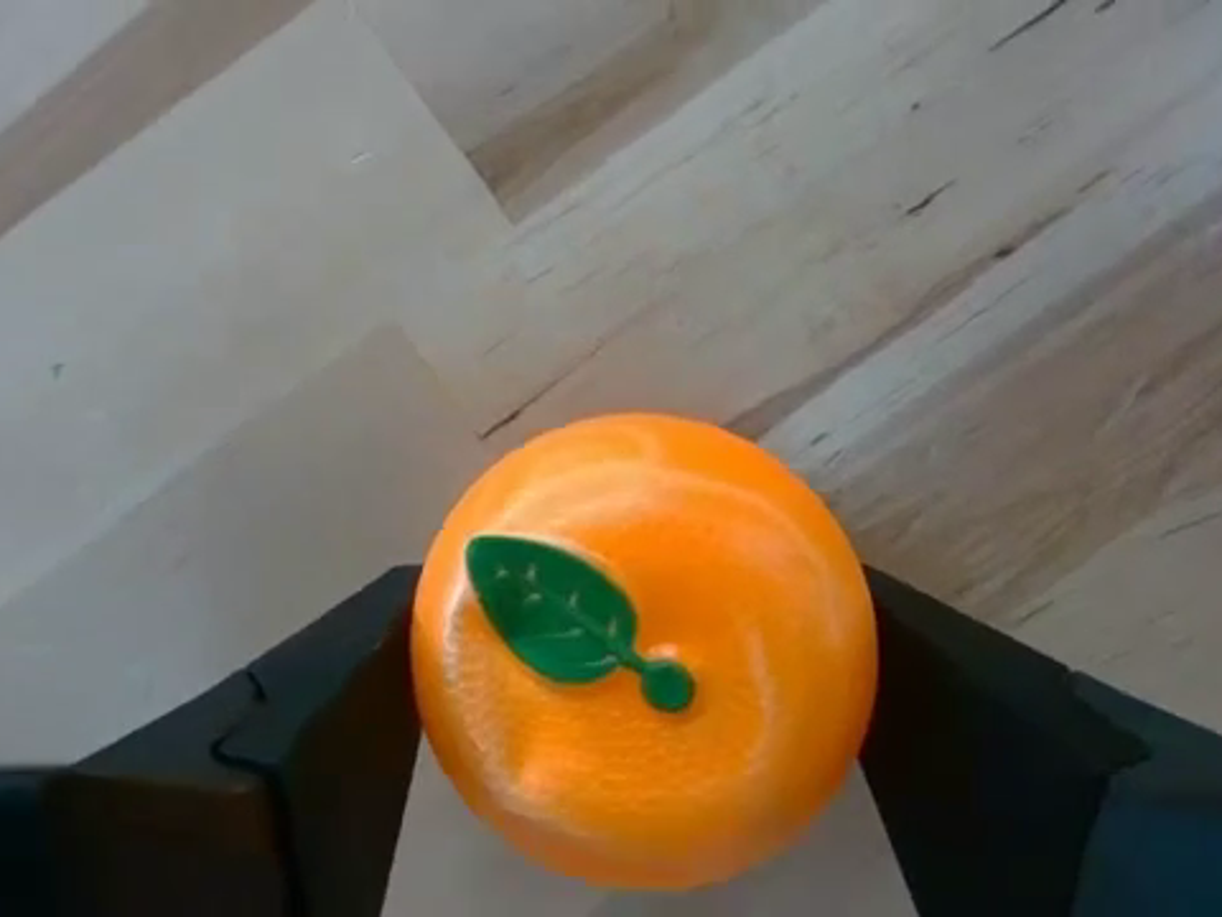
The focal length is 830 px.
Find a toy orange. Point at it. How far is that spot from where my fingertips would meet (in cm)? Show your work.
Where the fingertips would meet: at (648, 612), depth ≈ 11.0 cm
Toy orange: at (647, 625), depth ≈ 8.0 cm
Ahead = object depth − fingertip depth = 8.0 − 11.0 = -3.0 cm
Right of the fingertips ≈ -0.3 cm
Down from the fingertips ≈ -0.4 cm
Straight-line distance = √(ahead² + right² + down²) = √((-3.0)² + (-0.3)² + (-0.4)²) = 3.0 cm
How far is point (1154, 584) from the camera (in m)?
0.115
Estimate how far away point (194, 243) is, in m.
0.114
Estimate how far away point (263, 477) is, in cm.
11.6
